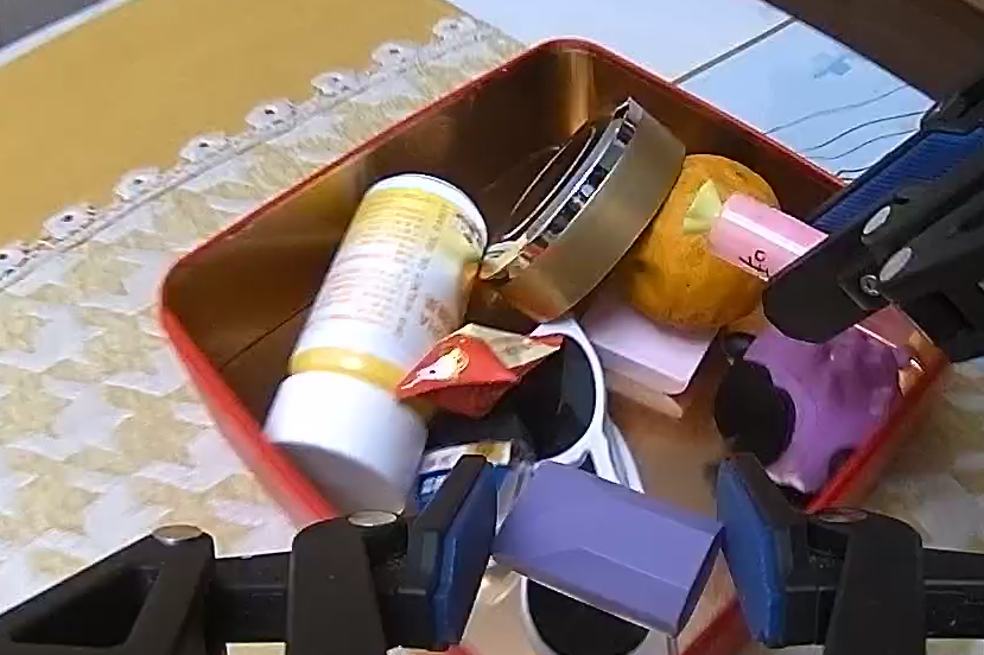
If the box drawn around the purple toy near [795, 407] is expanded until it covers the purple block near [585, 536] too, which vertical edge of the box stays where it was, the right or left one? right
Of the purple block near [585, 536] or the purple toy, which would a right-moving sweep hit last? the purple toy
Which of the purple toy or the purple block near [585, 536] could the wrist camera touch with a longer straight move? the purple toy
